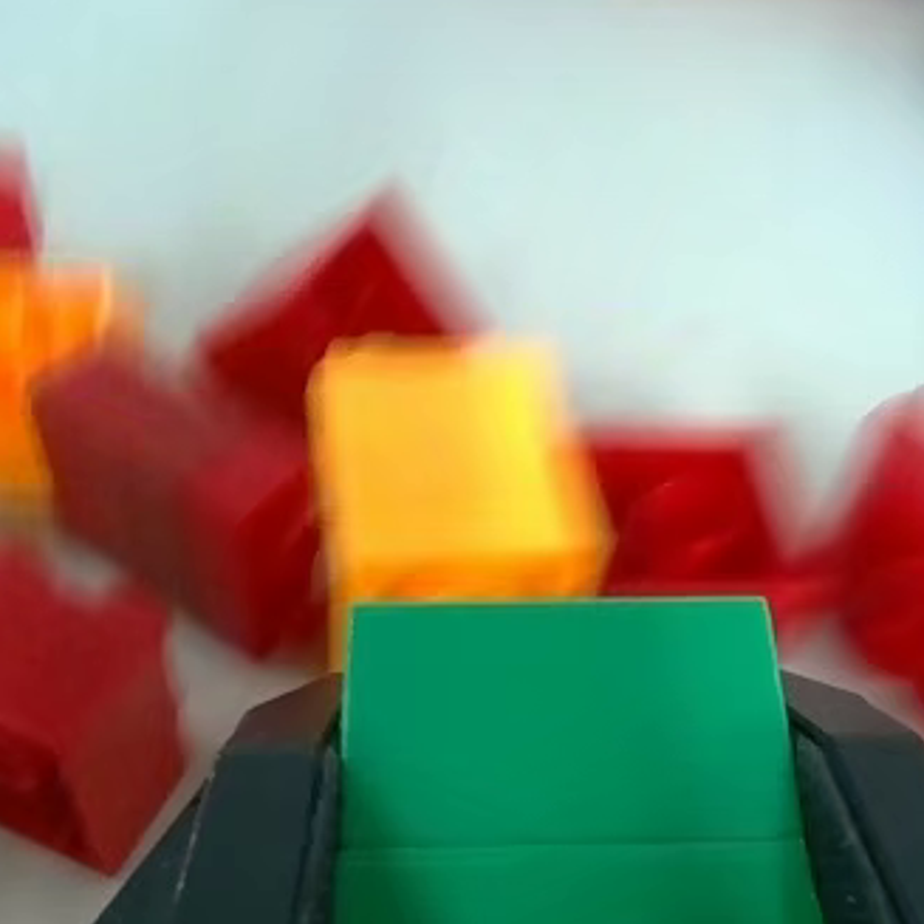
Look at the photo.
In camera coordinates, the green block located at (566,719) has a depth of 81 millimetres.
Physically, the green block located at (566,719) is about 32 millimetres in length.
